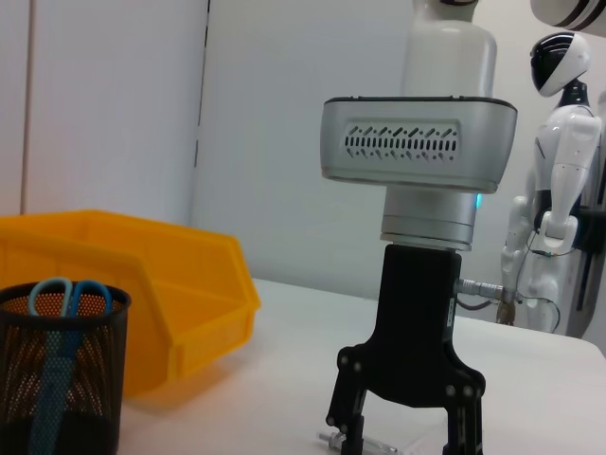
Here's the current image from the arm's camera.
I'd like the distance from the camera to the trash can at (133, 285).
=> 43.7cm
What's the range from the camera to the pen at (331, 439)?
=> 41.8cm
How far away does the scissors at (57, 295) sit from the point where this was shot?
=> 40.2cm
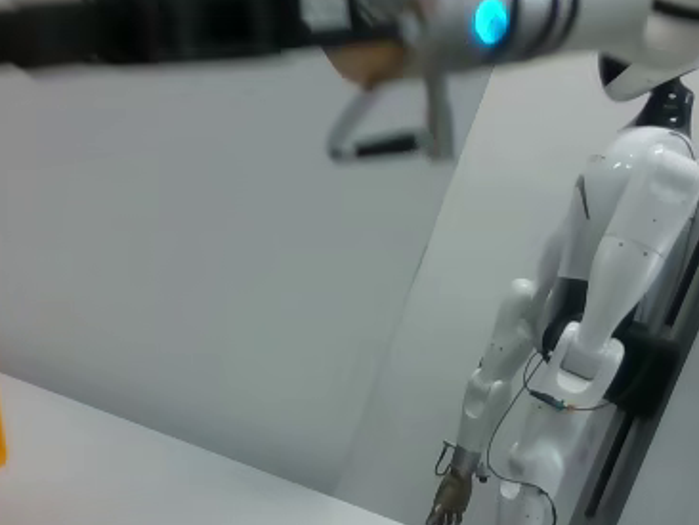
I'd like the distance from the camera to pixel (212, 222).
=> 82.6cm
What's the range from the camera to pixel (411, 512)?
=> 275.0cm
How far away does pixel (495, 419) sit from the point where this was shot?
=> 244.3cm
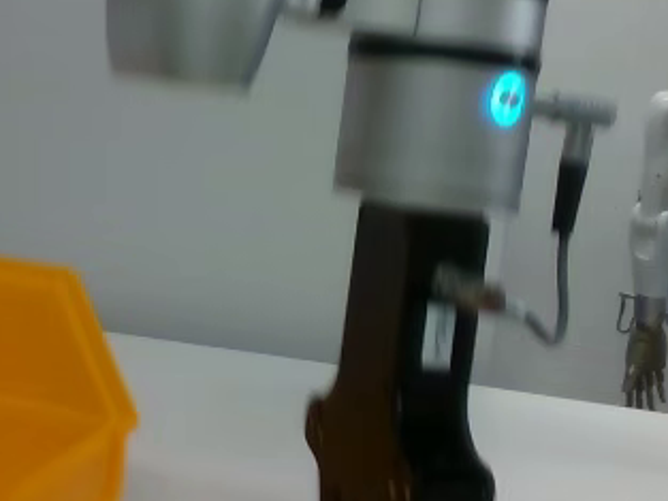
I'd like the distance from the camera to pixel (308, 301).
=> 90.0cm
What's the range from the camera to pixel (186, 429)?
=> 72.2cm
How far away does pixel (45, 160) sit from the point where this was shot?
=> 91.0cm
